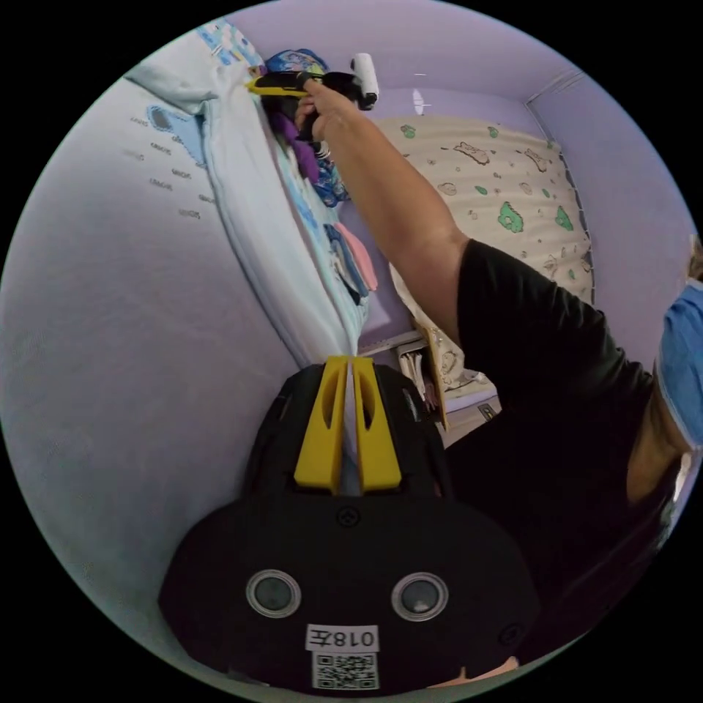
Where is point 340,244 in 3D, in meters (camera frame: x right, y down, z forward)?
(-0.062, -0.510, 0.845)

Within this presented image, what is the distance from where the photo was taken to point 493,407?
5.358 feet

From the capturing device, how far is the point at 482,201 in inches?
41.04

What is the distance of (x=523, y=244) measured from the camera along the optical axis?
113.5 cm

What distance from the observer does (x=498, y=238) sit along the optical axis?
3.750 feet

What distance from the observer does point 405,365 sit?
3.852 ft

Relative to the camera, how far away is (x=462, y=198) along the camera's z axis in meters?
1.048

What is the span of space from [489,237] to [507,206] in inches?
13.50

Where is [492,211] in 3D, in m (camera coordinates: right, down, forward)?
(1.008, -1.058, 1.065)

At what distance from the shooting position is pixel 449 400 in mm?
1737

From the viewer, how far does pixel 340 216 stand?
49.86 inches

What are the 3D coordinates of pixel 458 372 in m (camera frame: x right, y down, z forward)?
(0.868, 0.121, 1.586)

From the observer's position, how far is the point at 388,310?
1.490m

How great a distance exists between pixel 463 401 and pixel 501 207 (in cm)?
170.3
